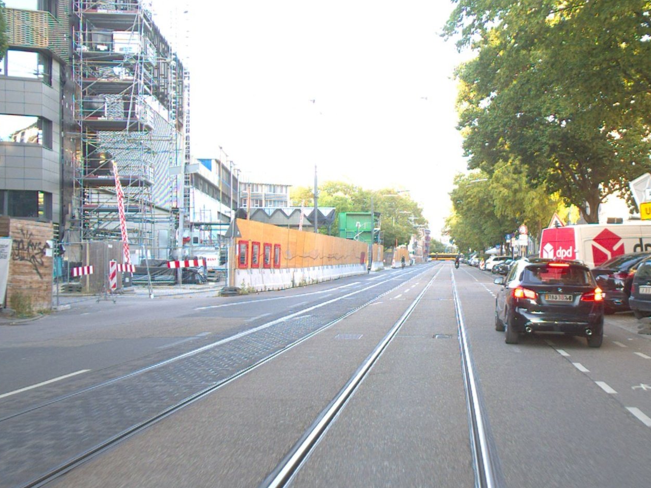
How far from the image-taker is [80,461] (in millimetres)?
6402

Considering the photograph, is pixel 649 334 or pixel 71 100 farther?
pixel 71 100

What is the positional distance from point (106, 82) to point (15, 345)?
107 feet

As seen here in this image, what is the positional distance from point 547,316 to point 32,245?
15979 mm

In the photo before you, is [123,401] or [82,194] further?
[82,194]

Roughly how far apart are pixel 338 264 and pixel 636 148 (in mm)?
36847

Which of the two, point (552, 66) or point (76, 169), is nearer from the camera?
point (552, 66)

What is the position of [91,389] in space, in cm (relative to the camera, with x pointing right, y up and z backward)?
(-276, -164, -1016)

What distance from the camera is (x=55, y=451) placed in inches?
265

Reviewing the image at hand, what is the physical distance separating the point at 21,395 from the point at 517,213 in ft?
176

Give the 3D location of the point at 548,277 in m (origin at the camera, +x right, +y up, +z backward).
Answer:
(4.02, -0.58, -14.85)

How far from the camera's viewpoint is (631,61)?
57.2 feet

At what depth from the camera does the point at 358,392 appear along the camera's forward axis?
956 centimetres

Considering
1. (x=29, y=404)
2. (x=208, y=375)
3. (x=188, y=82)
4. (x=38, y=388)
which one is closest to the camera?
(x=29, y=404)

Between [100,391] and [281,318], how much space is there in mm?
11696

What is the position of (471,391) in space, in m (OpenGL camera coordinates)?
(1.67, -1.62, -9.49)

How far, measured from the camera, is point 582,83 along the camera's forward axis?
68.3 feet

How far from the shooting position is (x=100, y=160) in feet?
152

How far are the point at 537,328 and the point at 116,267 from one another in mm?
22598

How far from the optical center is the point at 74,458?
647cm

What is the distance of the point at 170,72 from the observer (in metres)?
46.6

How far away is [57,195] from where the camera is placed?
44409 mm

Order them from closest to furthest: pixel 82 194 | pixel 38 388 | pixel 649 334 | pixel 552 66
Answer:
pixel 38 388 < pixel 649 334 < pixel 552 66 < pixel 82 194
